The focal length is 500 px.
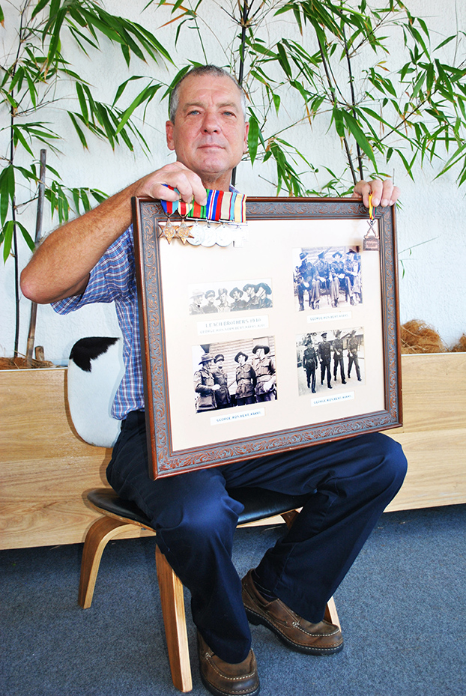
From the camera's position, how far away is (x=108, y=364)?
1383 mm

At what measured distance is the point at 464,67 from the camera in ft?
7.59

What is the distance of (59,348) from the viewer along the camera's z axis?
6.96ft

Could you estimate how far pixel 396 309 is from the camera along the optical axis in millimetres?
1096

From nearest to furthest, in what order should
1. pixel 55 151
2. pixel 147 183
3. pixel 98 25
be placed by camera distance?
pixel 147 183
pixel 98 25
pixel 55 151

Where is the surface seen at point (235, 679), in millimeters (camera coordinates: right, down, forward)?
(5, 649, 971)

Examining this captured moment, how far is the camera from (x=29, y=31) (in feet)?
6.02

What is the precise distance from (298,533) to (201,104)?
1.05 meters

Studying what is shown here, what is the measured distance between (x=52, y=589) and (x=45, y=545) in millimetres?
190

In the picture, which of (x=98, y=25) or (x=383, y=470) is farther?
(x=98, y=25)

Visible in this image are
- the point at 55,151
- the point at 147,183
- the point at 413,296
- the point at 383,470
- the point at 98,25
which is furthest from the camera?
the point at 413,296

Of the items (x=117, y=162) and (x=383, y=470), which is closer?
(x=383, y=470)

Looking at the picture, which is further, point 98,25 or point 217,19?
point 217,19

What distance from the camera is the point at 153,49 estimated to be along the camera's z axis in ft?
6.51

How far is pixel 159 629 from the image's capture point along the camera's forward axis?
1198mm

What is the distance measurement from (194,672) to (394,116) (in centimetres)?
235

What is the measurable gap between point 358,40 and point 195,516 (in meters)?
2.26

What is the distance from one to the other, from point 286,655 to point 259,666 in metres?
0.07

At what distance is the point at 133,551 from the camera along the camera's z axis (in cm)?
161

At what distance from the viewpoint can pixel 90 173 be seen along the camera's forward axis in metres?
2.07

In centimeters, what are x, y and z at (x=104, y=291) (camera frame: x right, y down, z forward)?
(-28, -12, 108)

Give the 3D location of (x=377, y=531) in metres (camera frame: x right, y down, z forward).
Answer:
(0.49, 0.62, 1.68)

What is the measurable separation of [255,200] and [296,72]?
159cm
